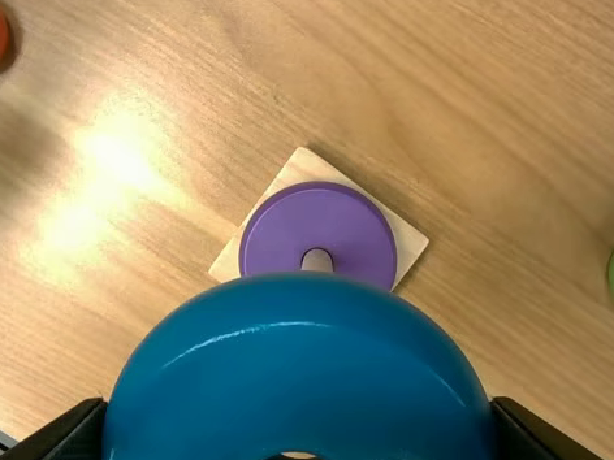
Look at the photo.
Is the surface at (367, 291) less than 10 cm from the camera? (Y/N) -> Y
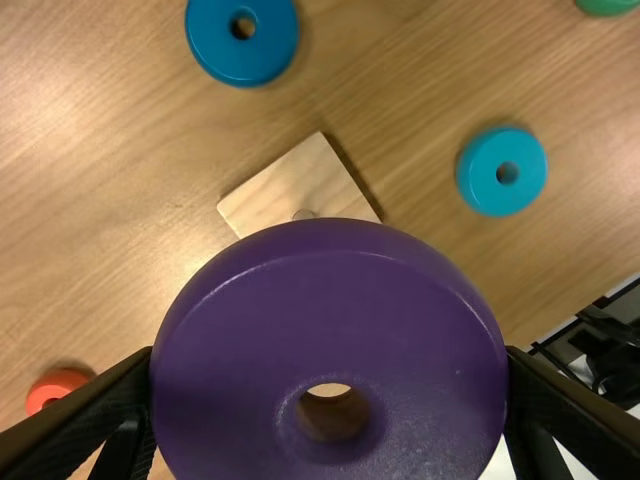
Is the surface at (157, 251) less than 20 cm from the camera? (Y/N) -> N
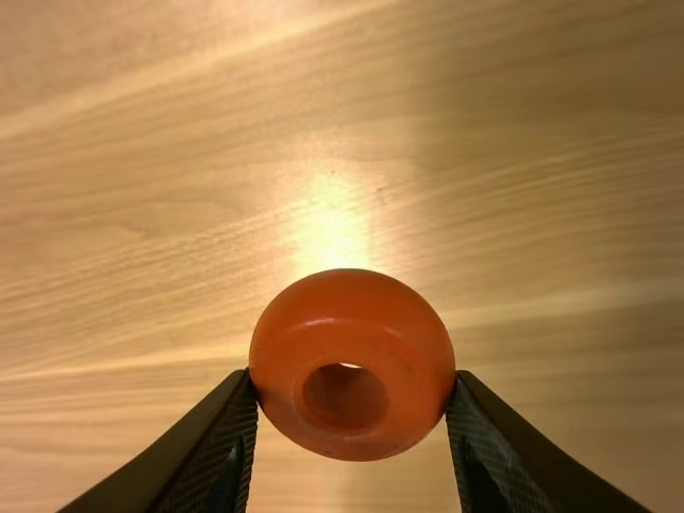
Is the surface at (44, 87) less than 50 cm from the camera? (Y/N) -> Y
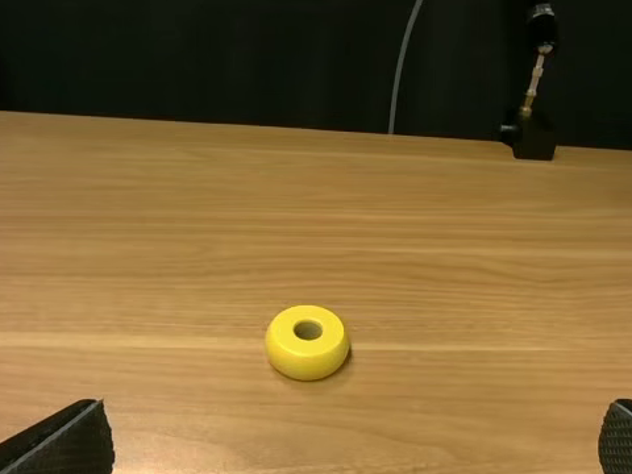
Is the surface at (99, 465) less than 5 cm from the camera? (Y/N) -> N
